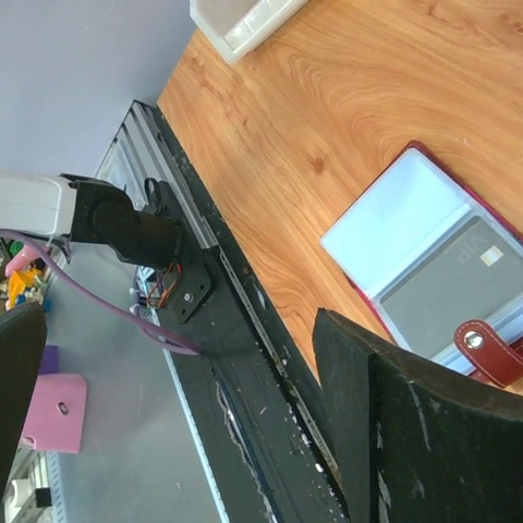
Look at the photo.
Which side edge, left or right, could the card holder at (x=413, y=213) reach only after the longer sideways trip?
Answer: Left.
Which way should the wrist camera pan, left or right, to bring the card holder at (x=413, y=213) to the middle of the image?
Answer: Right.
Suppose the grey card at (x=471, y=275) and a cup placed at the exact middle of the image trade positions. Which way does the grey card at (x=471, y=275) travel, right or left?
Answer: Left.
